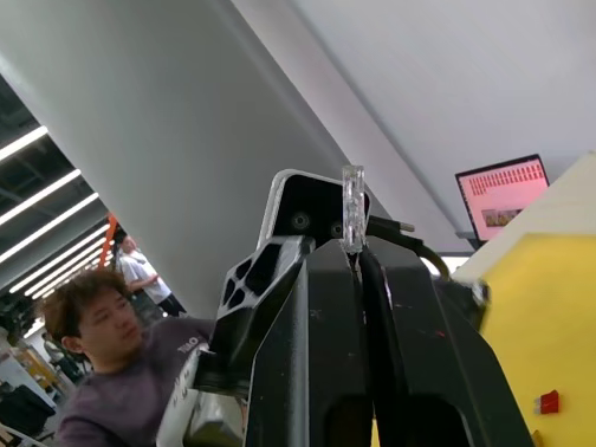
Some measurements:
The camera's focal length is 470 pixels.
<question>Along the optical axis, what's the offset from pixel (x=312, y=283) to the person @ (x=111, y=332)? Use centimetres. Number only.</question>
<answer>92</answer>
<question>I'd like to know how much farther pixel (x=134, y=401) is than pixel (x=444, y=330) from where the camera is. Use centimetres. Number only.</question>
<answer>91</answer>
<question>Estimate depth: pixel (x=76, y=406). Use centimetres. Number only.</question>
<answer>97</answer>
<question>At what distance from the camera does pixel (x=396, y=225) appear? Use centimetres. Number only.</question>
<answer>20</answer>
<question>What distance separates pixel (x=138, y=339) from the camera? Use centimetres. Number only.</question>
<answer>102</answer>
